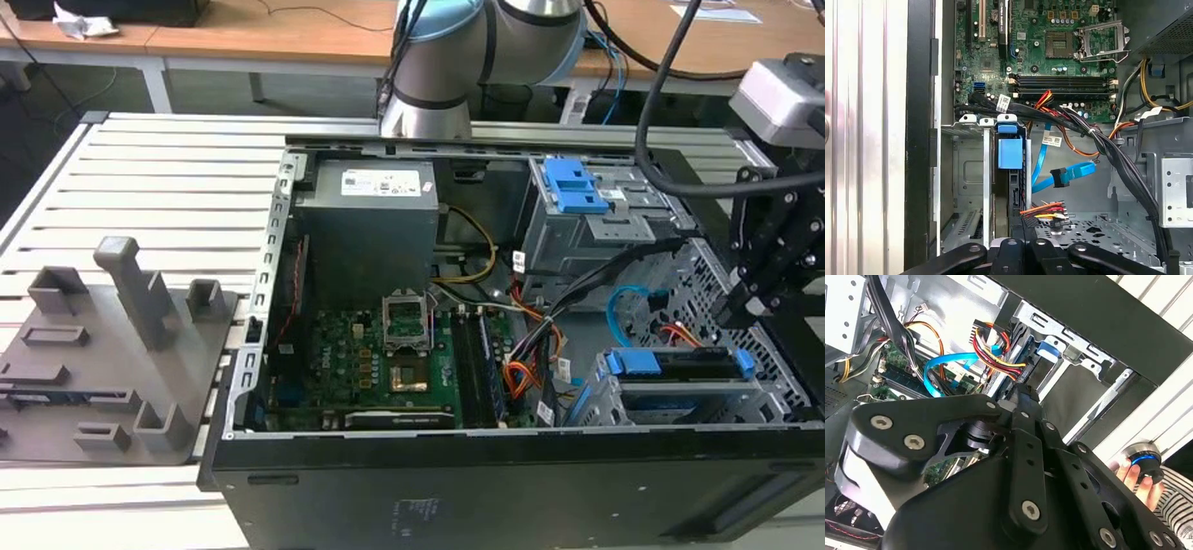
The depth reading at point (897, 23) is 363mm.
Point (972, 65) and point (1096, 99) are 193mm apart.
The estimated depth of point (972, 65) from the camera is 343mm.
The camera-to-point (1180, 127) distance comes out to 220mm.
